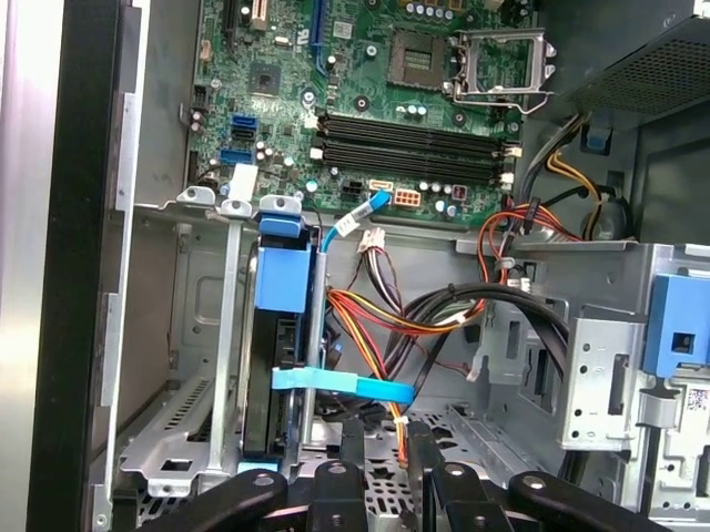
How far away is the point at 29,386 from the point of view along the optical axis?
15.9 centimetres

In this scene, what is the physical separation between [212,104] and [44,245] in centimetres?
18.9

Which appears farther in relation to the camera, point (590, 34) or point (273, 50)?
point (273, 50)

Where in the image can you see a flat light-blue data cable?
[345,384]

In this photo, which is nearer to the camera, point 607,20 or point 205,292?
point 607,20

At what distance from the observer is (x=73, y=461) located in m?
0.162

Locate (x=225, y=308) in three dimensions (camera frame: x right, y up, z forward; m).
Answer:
(-0.055, -0.016, 0.185)

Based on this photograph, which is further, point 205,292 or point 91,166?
point 205,292

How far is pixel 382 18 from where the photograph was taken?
323mm

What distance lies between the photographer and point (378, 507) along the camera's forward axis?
0.194 metres

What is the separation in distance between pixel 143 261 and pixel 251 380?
11.6 centimetres

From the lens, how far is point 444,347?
357mm

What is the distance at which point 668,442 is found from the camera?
20.4 cm

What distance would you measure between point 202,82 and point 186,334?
0.184 m

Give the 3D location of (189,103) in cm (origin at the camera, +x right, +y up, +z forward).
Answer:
(-11.7, 11.8, 30.6)

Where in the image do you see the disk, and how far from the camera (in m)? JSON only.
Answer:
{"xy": [280, 278], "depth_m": 0.184}

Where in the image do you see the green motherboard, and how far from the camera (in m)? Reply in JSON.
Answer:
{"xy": [366, 78], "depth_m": 0.324}

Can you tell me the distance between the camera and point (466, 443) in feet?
0.970

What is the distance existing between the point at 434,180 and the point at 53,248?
24.9 cm

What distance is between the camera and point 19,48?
15.4cm
